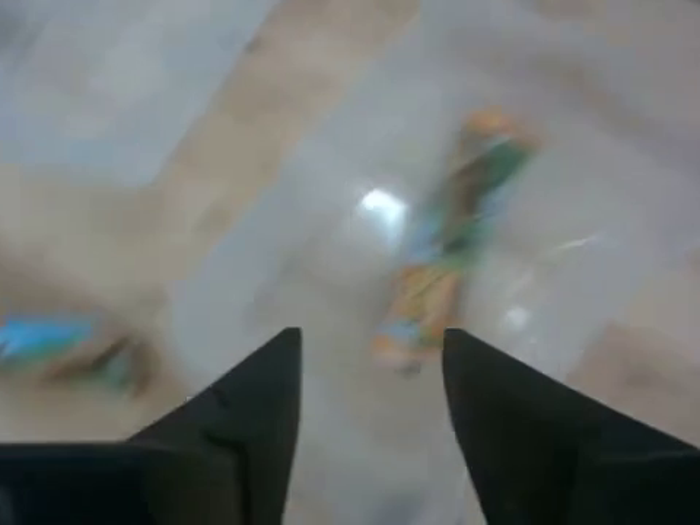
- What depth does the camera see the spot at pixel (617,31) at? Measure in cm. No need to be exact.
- 27 cm.
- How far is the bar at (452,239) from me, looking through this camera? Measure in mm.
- 259 mm.
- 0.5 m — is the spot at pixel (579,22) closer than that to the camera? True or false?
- True.
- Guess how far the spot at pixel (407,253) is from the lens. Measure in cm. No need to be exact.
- 26 cm.
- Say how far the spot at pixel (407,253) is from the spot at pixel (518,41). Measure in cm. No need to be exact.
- 13 cm.
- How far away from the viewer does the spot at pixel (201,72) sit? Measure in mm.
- 278 mm.
